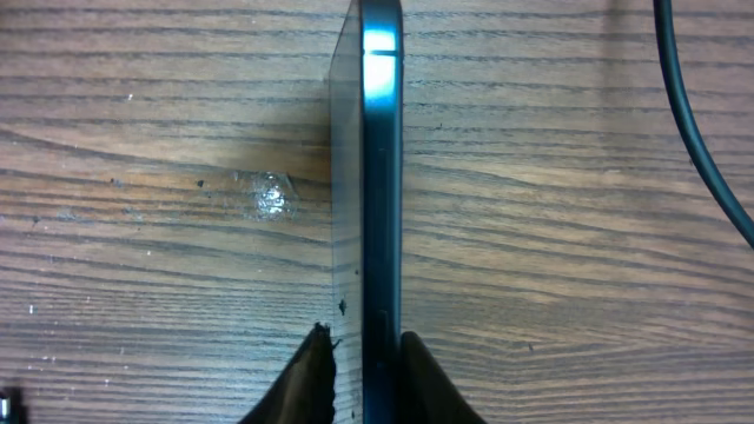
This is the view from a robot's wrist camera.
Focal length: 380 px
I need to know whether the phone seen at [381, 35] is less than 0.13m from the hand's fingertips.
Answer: yes
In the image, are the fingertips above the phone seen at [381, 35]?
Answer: no
